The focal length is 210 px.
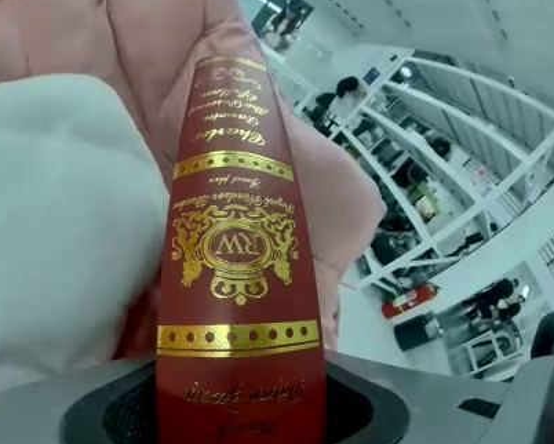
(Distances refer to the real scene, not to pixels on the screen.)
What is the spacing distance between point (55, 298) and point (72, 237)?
0.110ft

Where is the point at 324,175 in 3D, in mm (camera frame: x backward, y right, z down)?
(-289, 65, -63)

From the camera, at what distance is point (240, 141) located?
92 millimetres

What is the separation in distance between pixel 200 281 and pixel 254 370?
35 millimetres

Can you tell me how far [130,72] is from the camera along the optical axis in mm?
180

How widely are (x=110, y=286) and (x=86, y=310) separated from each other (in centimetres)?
2.1

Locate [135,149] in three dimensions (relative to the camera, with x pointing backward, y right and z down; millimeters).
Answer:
(-143, -112, -63)

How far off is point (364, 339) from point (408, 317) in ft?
1.67

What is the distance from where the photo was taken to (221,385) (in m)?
0.05

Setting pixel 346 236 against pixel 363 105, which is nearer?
pixel 346 236

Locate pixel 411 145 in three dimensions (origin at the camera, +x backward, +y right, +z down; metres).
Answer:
(-1.788, 1.230, -0.702)

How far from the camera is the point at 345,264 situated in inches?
14.75

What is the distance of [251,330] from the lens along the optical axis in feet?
0.20

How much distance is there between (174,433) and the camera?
0.05 meters

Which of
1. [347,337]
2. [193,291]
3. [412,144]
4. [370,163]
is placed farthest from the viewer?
[370,163]

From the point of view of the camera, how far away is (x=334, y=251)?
347mm

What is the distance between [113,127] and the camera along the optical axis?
0.12 metres

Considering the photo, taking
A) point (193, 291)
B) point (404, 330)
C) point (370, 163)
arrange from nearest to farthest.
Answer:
point (193, 291) < point (404, 330) < point (370, 163)

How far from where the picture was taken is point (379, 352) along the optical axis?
1239 millimetres

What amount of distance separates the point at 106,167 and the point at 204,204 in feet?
0.32

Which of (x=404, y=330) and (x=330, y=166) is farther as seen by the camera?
(x=404, y=330)

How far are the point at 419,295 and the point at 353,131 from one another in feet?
7.01

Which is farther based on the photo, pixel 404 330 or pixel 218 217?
pixel 404 330
